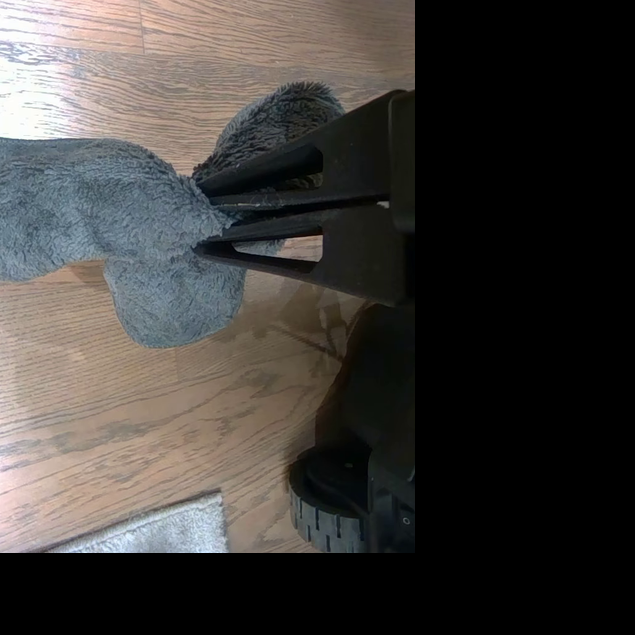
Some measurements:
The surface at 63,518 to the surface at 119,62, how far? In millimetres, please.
approx. 503 millimetres
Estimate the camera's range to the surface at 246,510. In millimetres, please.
approx. 528 millimetres
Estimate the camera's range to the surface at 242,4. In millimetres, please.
approx. 487 millimetres
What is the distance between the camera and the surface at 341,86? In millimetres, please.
approx. 556 millimetres
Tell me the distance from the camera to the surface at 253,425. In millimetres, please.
approx. 525 millimetres
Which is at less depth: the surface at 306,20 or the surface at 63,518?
the surface at 63,518
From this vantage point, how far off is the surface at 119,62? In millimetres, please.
approx. 432 millimetres
